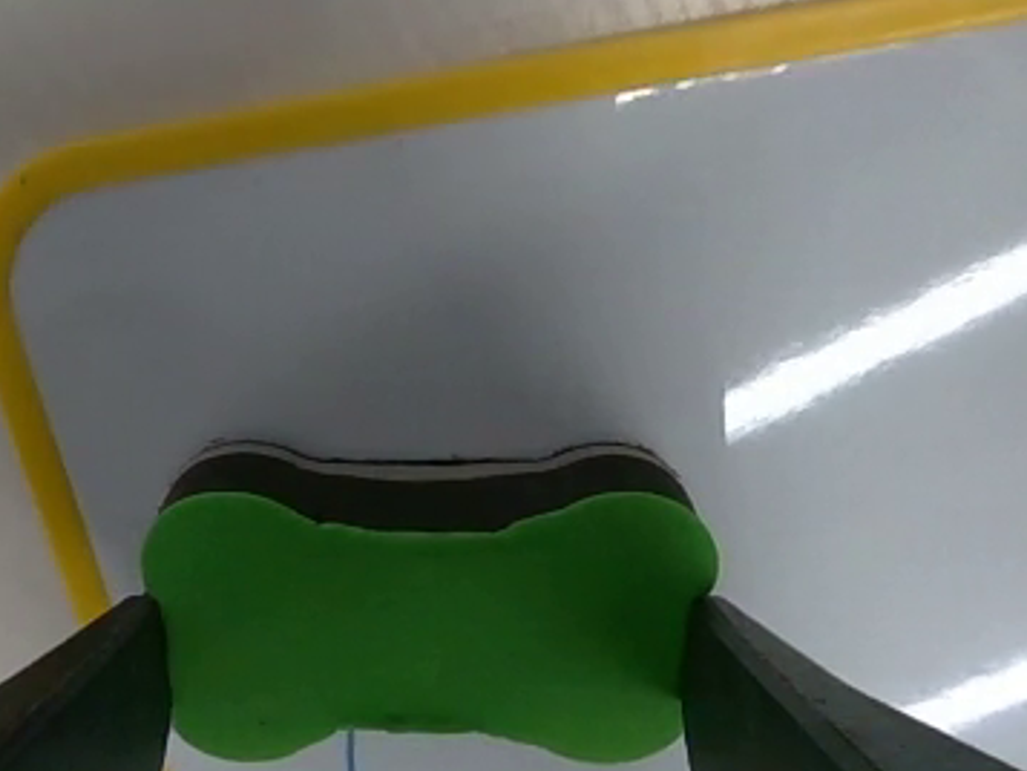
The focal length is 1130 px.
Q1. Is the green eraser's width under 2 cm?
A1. No.

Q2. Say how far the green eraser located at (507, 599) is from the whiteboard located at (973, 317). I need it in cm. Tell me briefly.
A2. 7.0 cm

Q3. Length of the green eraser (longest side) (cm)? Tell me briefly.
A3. around 6.7 cm

